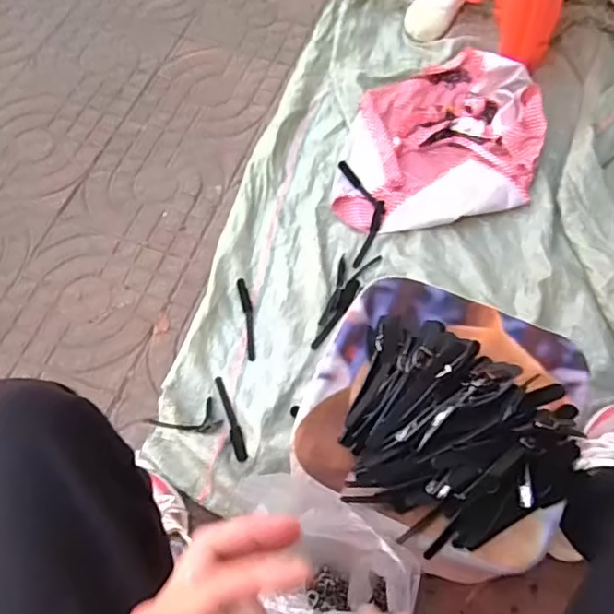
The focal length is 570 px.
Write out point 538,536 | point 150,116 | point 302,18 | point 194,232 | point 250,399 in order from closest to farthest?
point 538,536 < point 250,399 < point 194,232 < point 150,116 < point 302,18

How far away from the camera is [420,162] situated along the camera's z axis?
1062mm

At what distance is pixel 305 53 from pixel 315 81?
77 millimetres

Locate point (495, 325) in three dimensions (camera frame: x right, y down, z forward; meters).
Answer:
(0.207, 0.021, 0.627)

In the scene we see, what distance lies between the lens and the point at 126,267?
0.965 meters

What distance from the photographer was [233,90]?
117.9 centimetres

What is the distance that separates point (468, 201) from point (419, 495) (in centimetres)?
63.5

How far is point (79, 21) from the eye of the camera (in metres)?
1.275

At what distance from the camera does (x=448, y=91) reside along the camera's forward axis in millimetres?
1168

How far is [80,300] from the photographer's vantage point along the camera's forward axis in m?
0.933

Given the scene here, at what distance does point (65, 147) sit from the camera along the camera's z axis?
1096mm

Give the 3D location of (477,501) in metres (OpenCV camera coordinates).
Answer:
(0.156, 0.178, 0.524)

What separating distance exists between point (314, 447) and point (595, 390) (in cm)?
52.9

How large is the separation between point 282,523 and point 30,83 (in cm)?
117.9

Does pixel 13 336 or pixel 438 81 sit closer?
pixel 13 336

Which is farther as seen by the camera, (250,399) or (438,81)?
(438,81)

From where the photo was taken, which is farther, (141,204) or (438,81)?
(438,81)

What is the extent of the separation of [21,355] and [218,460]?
1.197 ft

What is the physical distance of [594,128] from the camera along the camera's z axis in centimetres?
106.4

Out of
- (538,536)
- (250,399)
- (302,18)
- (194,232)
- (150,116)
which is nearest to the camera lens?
(538,536)

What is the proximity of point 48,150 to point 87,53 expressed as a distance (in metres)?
0.278

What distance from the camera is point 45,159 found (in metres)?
1.077

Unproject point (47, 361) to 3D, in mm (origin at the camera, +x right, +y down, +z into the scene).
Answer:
(-400, 85, 882)
